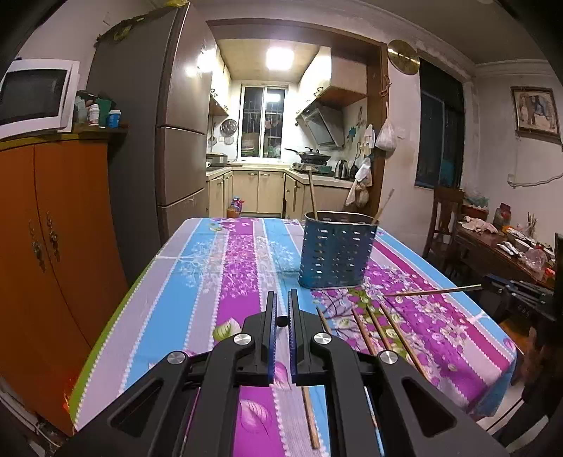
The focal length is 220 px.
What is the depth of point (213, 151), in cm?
330.1
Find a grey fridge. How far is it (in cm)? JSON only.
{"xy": [161, 186], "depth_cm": 81.7}
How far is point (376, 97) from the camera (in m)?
1.391
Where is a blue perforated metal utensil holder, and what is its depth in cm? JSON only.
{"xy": [337, 242], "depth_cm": 39.0}
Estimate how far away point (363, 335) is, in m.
0.308
